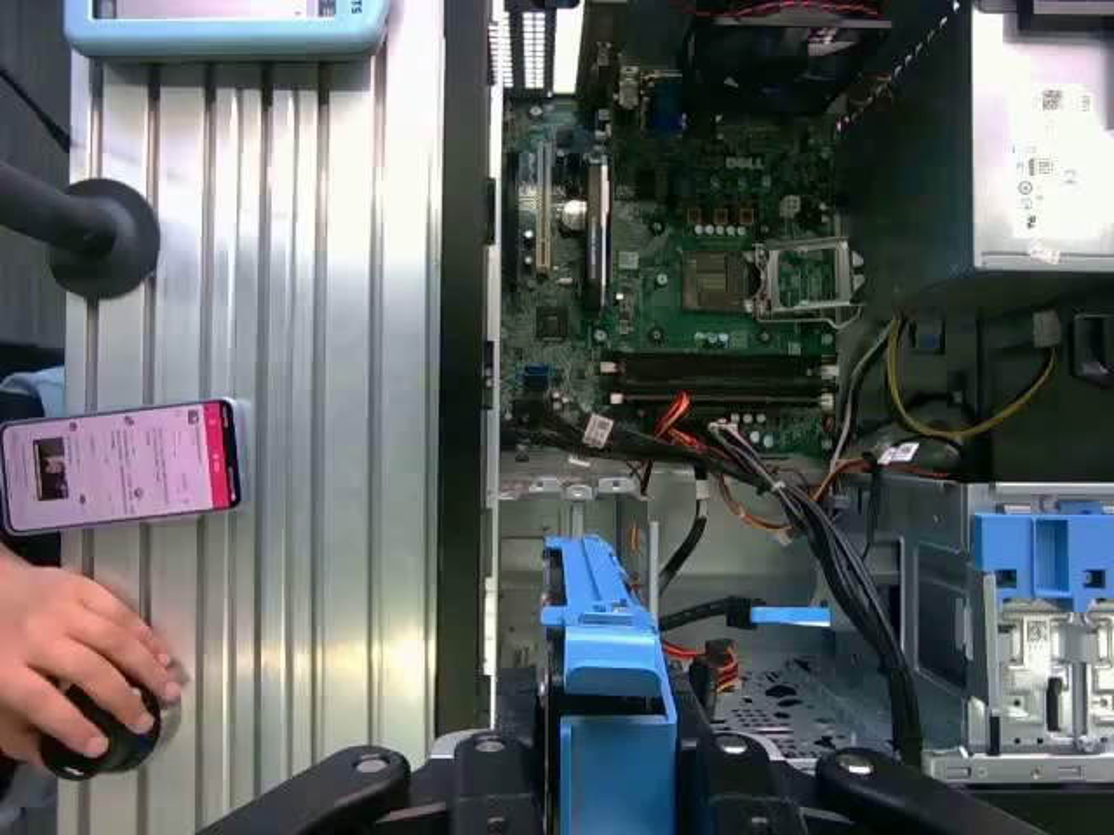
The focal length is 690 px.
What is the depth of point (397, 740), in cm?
47.4
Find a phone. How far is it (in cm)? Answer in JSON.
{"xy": [152, 461], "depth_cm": 46.6}
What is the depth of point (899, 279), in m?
0.408
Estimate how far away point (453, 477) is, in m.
0.308
